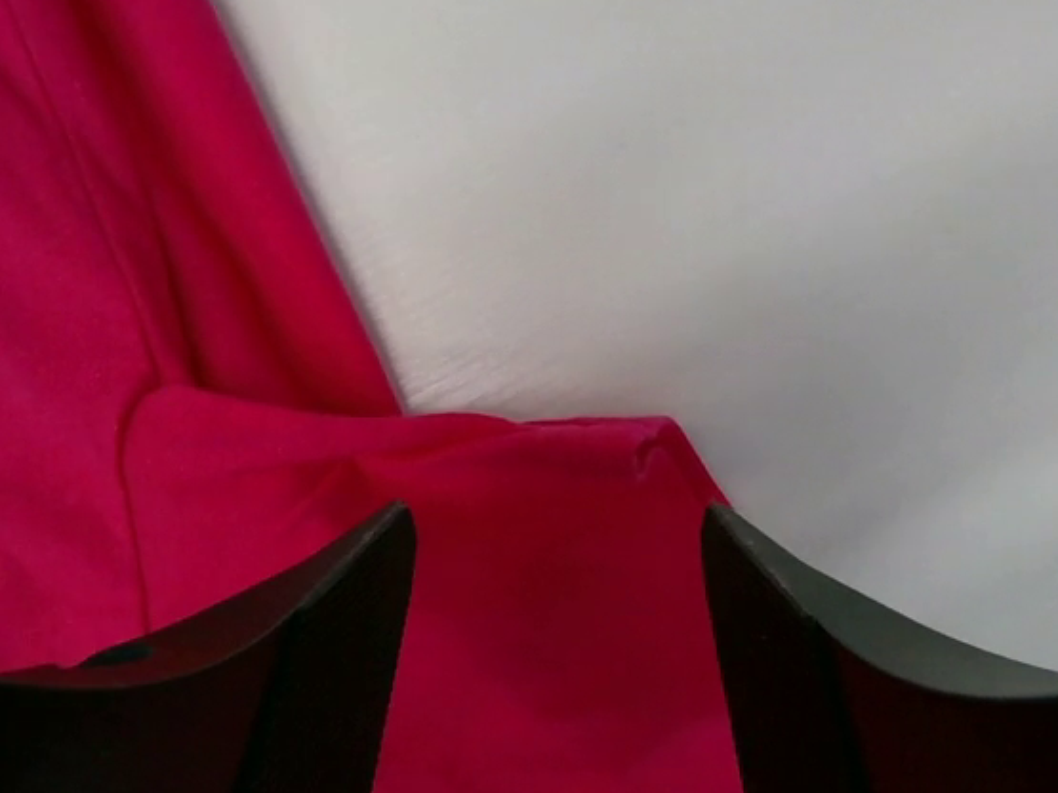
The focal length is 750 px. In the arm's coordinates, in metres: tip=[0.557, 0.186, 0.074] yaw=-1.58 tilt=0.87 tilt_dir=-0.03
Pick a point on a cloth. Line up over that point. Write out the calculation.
Cloth: at (176, 408)
Spot straight below the gripper: (551, 504)
Gap right in the image ≈ -0.089 m
Gap up in the image ≈ 0.022 m
Image right, in the arm's axes = (cos(yaw), sin(yaw)) = (cos(-1.58), sin(-1.58)) = (-0.009, -1.000)
Image up, in the arm's axes = (-sin(yaw), cos(yaw)) = (1.000, -0.009)
Move = gap right × image right + gap up × image up = -0.089 × (-0.009, -1.000) + 0.022 × (1.000, -0.009) = (0.023, 0.089) m
New position = tip + move = (0.557, 0.186) + (0.023, 0.089) = (0.580, 0.275) m
Length of the move = √(0.023² + 0.089²) = 0.092 m
Lined up before moving (within 0.02 m)? 0.092 ≥ 0.02, so no
